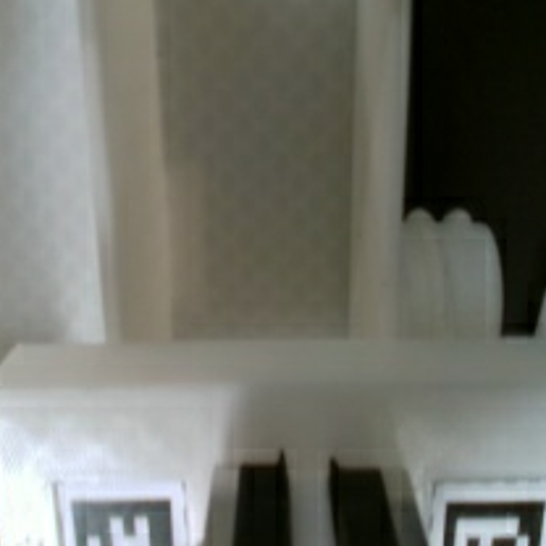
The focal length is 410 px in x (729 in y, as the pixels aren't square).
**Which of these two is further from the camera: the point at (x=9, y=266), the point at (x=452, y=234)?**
The point at (x=9, y=266).

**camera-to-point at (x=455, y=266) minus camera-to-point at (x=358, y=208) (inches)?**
-1.3 in.

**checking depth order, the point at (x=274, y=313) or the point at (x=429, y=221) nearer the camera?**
The point at (x=429, y=221).

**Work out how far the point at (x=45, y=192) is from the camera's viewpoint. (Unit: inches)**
5.2 in.

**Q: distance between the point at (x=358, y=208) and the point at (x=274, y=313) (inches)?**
1.3 in.

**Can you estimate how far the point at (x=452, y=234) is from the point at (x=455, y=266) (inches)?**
0.2 in.

